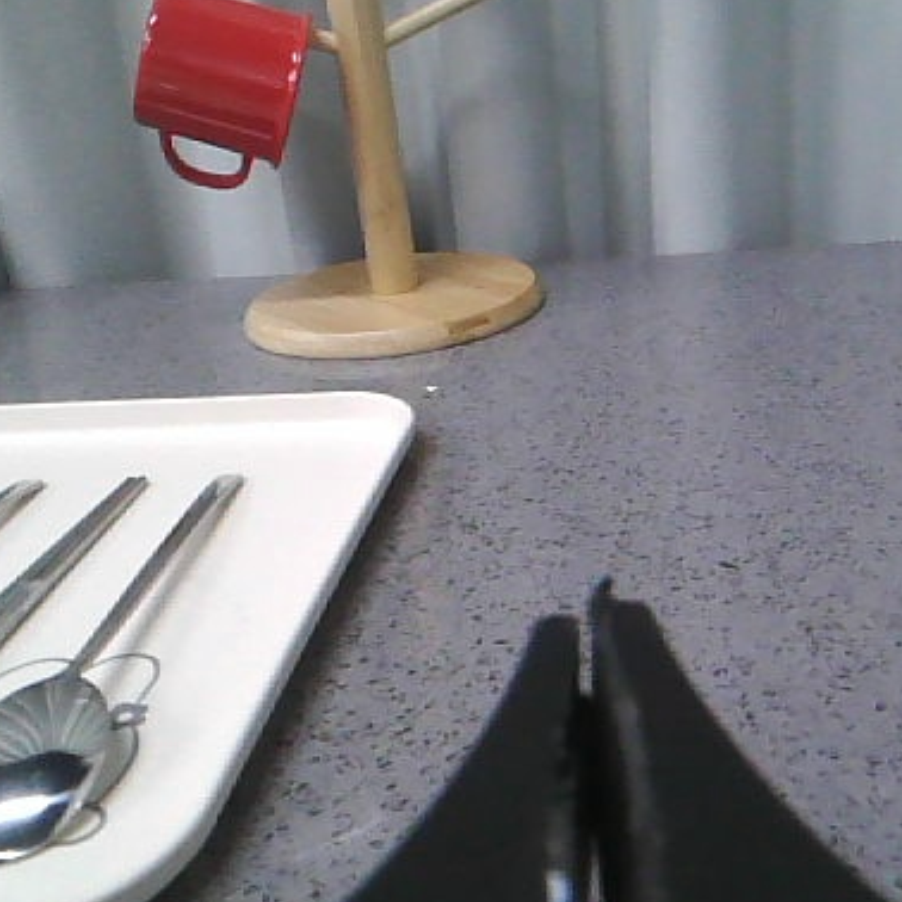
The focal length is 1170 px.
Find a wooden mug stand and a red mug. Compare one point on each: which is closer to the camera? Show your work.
Wooden mug stand: at (397, 301), depth ≈ 58.0 cm
Red mug: at (223, 58), depth ≈ 51.0 cm
Compare the depths: 51.0 < 58.0
Closer to the camera: red mug
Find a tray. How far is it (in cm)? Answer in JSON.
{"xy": [206, 655], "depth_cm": 31.8}
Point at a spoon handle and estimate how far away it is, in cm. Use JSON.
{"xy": [215, 497], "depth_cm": 40.2}
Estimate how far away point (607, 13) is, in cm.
64.1
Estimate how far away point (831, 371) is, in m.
0.481
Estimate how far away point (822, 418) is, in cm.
43.8
